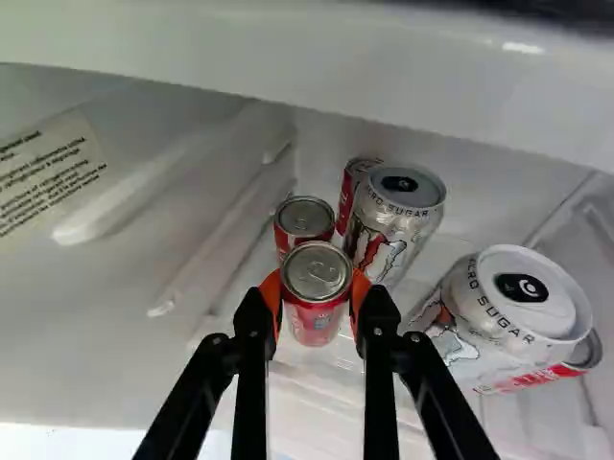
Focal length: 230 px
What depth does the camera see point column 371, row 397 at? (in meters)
Approximately 0.094 m.
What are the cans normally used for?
Holding drinks.
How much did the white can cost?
Can't tell from the photo.
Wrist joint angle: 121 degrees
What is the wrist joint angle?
The wrist joint angle is 121 degrees.
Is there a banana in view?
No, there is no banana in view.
